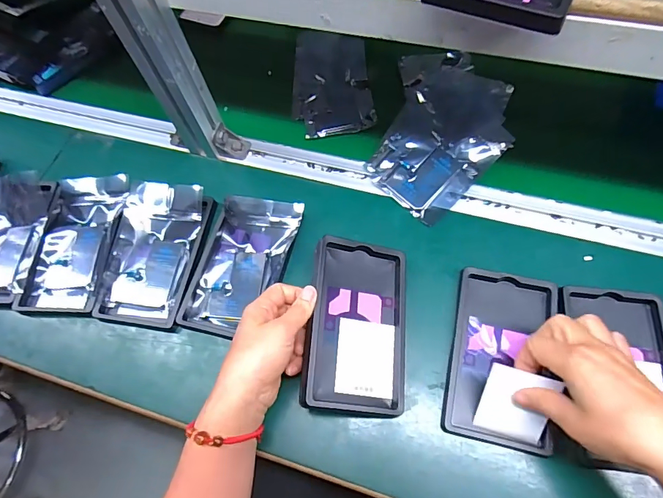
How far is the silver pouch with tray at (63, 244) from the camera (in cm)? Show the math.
Edge pixels: (94, 177), (50, 313)
Actual size ≈ 16.4 cm
Size in the image = √((94 − 50)² + (313 − 177)²) = 143 px
Focal length ≈ 410 px
Depth = focal length × actual size ÷ size in the image = 410 × 16.4 ÷ 143 = 47.0 cm
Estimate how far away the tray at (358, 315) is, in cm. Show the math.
Edge pixels: (368, 244), (350, 413)
Actual size ≈ 16.2 cm
Size in the image = √((368 − 350)² + (413 − 244)²) = 170 px
Depth = focal length × actual size ÷ size in the image = 410 × 16.2 ÷ 170 = 39.1 cm
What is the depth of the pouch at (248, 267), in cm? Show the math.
Edge pixels: (268, 199), (213, 334)
Actual size ≈ 15.8 cm
Size in the image = √((268 − 213)² + (334 − 199)²) = 146 px
Depth = focal length × actual size ÷ size in the image = 410 × 15.8 ÷ 146 = 44.4 cm
